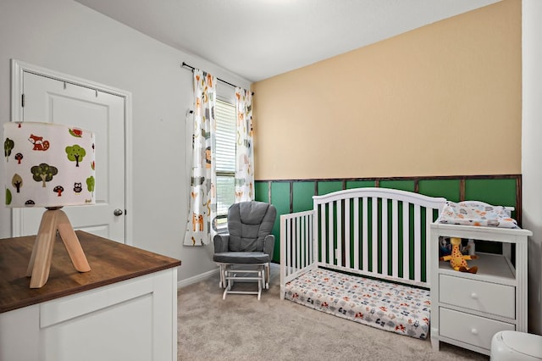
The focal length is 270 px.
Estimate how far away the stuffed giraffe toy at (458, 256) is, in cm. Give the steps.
Edge pixels: (440, 257), (476, 257)
Actual span ≈ 24.8 cm
Apparent span = 476 - 440 = 36 px
Distance = focal length × actual span / apparent span = 270 × 24.8 / 36 = 186.0 cm
